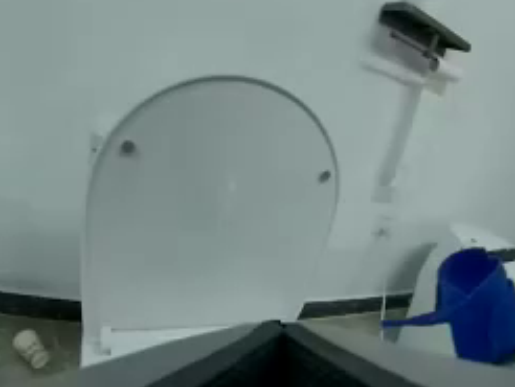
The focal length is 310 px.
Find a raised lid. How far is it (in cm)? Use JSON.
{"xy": [210, 206], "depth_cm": 41.0}
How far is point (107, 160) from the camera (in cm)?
33.2
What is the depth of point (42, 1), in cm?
51.7
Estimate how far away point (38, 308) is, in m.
0.746
